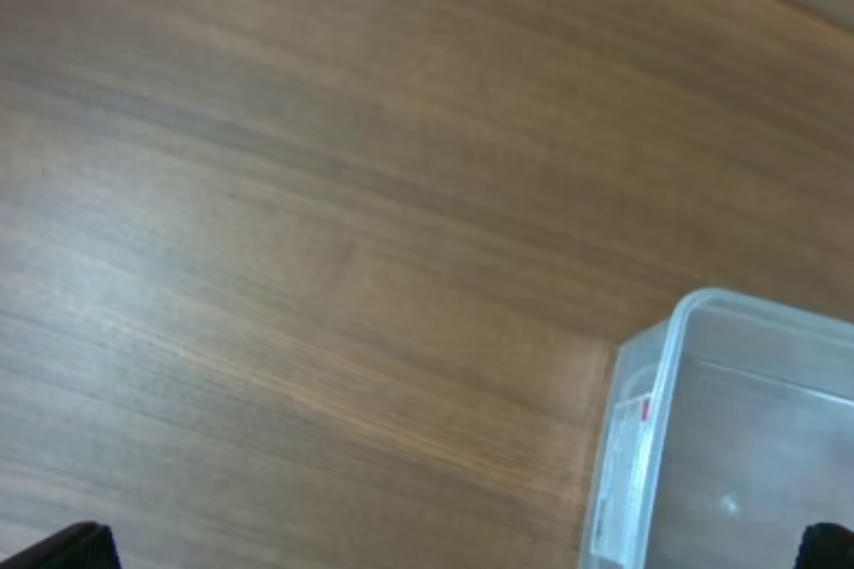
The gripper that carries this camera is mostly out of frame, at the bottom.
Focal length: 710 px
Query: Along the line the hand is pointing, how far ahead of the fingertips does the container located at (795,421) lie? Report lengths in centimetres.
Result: 29.1 centimetres
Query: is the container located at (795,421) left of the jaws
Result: no
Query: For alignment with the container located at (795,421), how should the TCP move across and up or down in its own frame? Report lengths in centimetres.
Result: 20.4 centimetres to the right / 18.3 centimetres down
